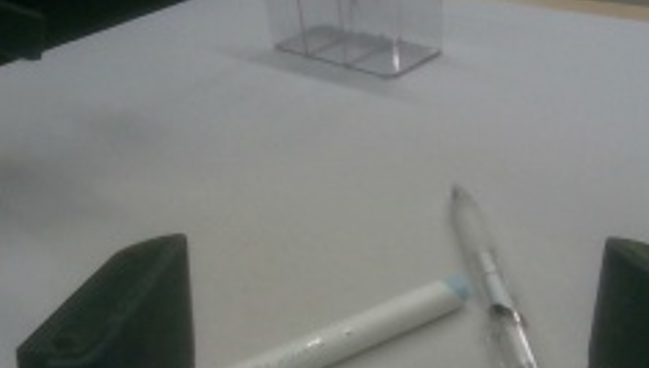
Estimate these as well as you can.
Let me know the depth of the white pen located at (x=312, y=352). Give it in centimetres.
Answer:
20.0 cm
Estimate how far from the lens the spot at (x=570, y=352) is. Give it in centimetres.
Answer:
19.8 cm
Tell me which of the spot at (x=328, y=278) and the spot at (x=303, y=6) sits nearer to the lens.
Answer:
the spot at (x=328, y=278)
Checking: how far is the spot at (x=570, y=352) from the white pen located at (x=312, y=352) in centimetres?
Answer:
8.8 cm
Where along the depth axis is the spot at (x=303, y=295), counting from the camera in centimetres?
Answer:
24.0 cm
